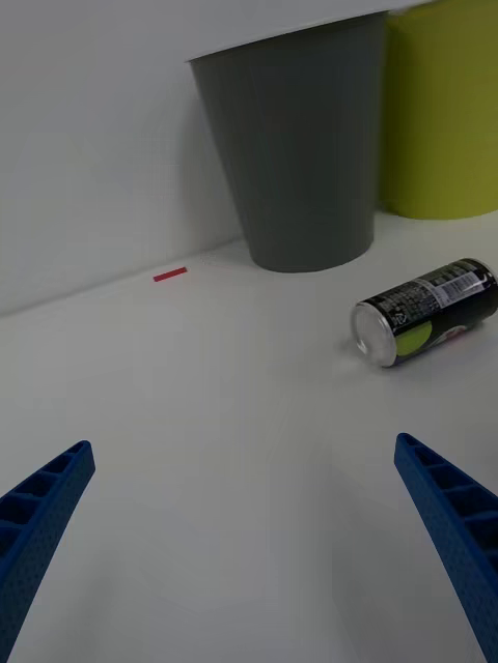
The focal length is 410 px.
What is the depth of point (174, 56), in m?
0.47
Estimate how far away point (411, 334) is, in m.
0.29
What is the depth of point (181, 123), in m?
0.51
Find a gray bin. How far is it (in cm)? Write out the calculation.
Location: (296, 139)
Opposite edges: (286, 34), (341, 264)
Size in the image = sqrt((341 - 286)^2 + (264 - 34)^2) = 236 px
True size: about 22.7 cm
Distance = focal length * true size / size in the image = 410 * 22.7 / 236 = 39.4 cm
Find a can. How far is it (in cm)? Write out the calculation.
Location: (410, 318)
Opposite edges: (413, 280), (439, 342)
Size in the image = sqrt((439 - 413)^2 + (342 - 280)^2) = 67 px
True size: about 5.1 cm
Distance = focal length * true size / size in the image = 410 * 5.1 / 67 = 31.2 cm
